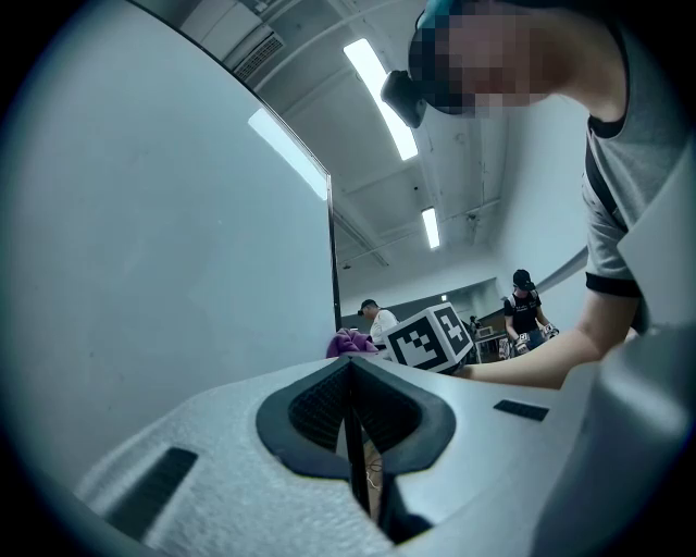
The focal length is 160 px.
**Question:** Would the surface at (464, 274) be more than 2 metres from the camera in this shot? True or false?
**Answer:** true

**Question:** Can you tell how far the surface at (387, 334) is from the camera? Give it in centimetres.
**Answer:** approx. 18.5 centimetres

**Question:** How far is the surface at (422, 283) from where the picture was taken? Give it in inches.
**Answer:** approx. 161.0 inches

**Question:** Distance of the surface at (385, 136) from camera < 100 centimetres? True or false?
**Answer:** false

